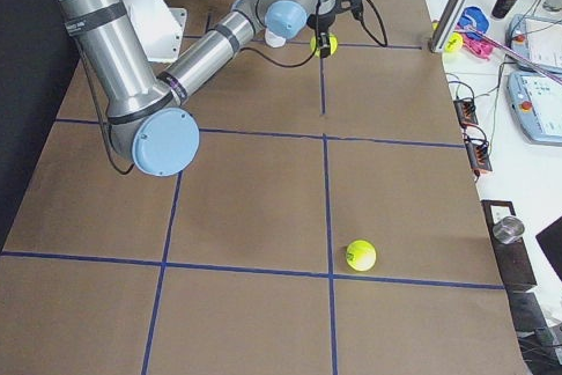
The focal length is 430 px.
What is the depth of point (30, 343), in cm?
92.7
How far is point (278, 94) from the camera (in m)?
1.333
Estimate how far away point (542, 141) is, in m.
1.337
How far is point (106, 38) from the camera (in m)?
0.640
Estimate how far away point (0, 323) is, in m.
0.950
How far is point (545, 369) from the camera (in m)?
0.974
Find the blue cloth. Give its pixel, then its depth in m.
(473, 21), 1.679 m
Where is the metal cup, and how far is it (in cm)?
(505, 230), 108.0 cm
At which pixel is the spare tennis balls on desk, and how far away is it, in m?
(456, 42), 1.547 m
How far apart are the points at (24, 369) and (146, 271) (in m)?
0.309
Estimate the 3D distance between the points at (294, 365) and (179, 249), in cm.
36.6
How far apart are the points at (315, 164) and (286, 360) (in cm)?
50.2
